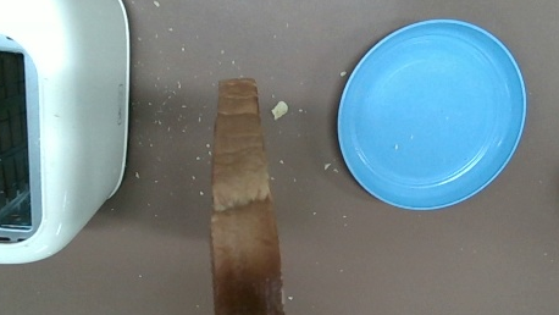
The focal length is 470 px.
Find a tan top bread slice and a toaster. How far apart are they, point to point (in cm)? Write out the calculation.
Tan top bread slice: pixel (245, 244), depth ≈ 13.1 cm
Toaster: pixel (10, 47), depth ≈ 30.7 cm
Difference across the image ≈ 19.6 cm
Depth difference = 30.7 − 13.1 = 17.6 cm
Total distance = √(difference across the image² + depth difference²) = √(19.6² + 17.6²) = 26.3 cm
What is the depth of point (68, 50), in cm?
31.5
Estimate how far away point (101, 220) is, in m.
0.517
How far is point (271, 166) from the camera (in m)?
0.512
